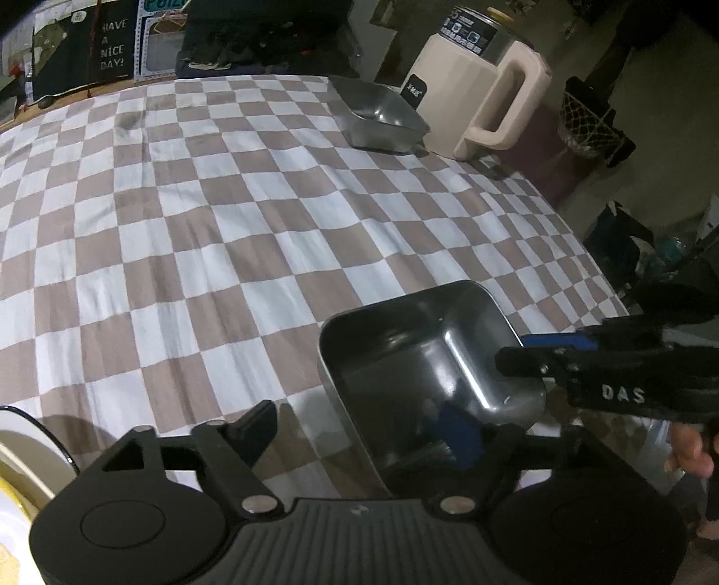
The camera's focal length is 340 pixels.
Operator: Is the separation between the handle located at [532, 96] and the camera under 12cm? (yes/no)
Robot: no
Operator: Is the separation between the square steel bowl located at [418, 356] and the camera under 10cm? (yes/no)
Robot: no
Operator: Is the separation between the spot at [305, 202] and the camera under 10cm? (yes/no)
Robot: no
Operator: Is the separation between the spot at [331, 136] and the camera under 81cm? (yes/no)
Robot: yes
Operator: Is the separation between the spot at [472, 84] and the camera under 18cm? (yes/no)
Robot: no
